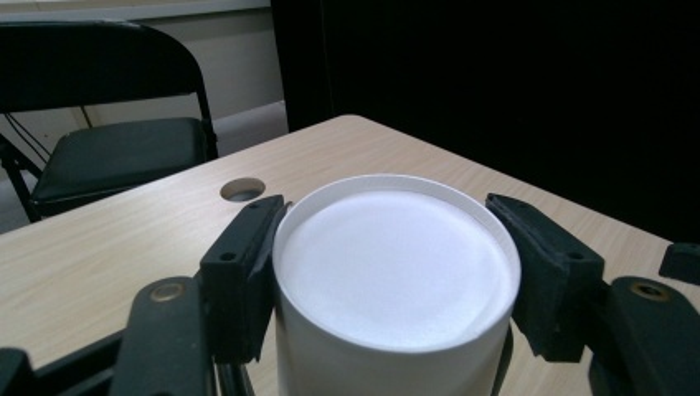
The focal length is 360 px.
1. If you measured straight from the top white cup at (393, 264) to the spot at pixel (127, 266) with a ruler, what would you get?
The spot at pixel (127, 266) lies at a distance from the top white cup at (393, 264) of about 30.5 centimetres.
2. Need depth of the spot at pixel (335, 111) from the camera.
Measured from the camera, the spot at pixel (335, 111) is 154.1 centimetres away.
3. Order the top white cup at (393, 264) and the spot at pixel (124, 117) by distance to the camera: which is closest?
Comparing the top white cup at (393, 264) and the spot at pixel (124, 117), the smaller distance from the camera belongs to the top white cup at (393, 264).
